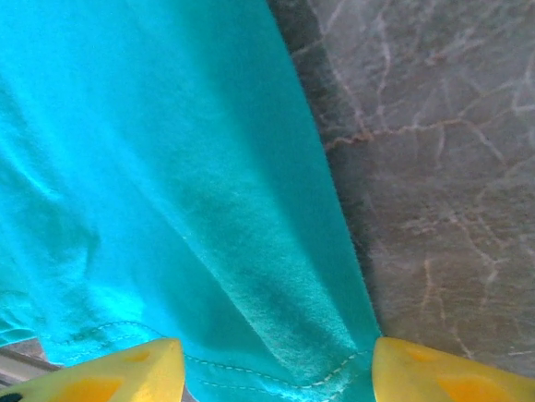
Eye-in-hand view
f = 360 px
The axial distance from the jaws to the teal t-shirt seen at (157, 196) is 0.2 inches.
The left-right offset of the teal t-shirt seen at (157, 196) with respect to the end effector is 1.1 inches left.
